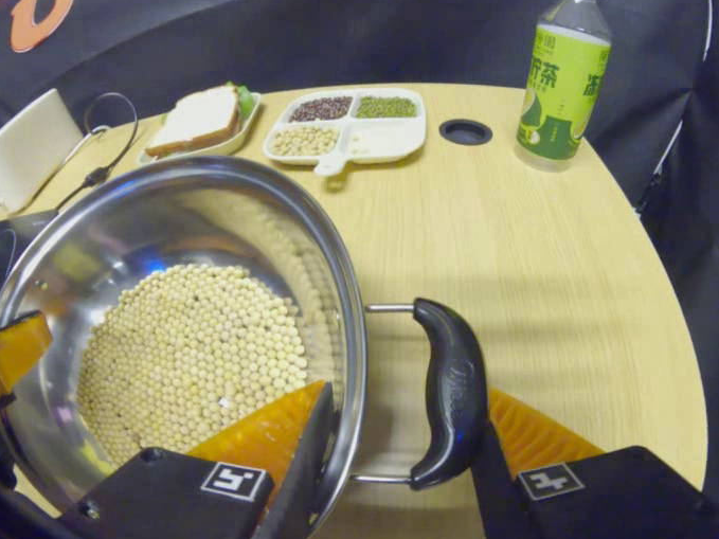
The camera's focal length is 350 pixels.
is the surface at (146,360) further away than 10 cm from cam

yes

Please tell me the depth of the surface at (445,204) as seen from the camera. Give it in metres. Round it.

approximately 0.27 m

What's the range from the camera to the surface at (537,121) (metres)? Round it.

approximately 0.25 m

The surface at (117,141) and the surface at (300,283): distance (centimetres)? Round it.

approximately 53 cm

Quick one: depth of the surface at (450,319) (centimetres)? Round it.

approximately 12 cm

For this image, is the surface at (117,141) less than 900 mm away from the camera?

yes

